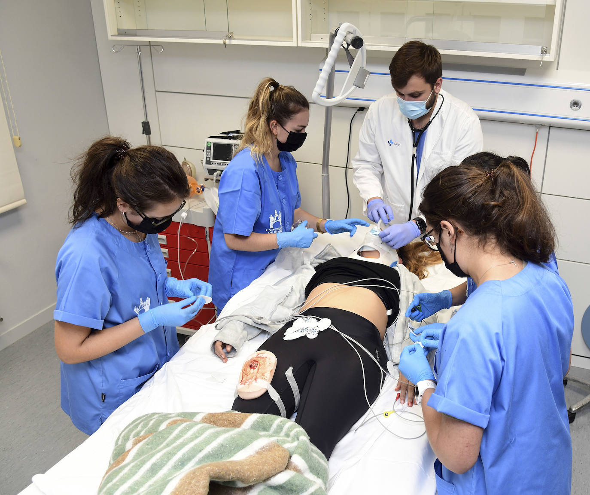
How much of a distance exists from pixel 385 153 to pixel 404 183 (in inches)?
6.8

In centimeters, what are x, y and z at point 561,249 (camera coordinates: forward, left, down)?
(268, -146, 1)

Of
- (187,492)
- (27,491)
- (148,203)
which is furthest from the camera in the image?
(148,203)

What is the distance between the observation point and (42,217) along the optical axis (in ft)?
10.3

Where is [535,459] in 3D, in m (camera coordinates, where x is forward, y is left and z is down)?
(1.08, -0.53, 0.47)

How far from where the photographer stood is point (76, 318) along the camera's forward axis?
132 centimetres

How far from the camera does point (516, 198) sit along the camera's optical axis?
3.45 feet

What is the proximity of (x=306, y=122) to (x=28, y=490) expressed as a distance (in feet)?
5.18

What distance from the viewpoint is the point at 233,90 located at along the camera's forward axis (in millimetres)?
3111

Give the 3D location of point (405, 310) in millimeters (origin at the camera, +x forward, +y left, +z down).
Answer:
(1835, -414, 235)

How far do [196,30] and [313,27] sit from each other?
0.79m

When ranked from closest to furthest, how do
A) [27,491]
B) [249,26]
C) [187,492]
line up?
[187,492] < [27,491] < [249,26]

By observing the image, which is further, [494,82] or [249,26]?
[249,26]

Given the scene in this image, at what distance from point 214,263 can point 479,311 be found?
1436mm

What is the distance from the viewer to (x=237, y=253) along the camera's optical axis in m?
2.16

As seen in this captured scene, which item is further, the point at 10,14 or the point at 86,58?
the point at 86,58

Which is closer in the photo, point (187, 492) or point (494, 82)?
point (187, 492)

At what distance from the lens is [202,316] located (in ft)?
9.36

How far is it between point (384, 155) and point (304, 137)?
0.48m

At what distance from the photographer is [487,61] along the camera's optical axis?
8.36 ft

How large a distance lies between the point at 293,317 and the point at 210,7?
217cm

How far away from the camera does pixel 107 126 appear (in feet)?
11.7

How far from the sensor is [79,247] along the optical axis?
133 cm
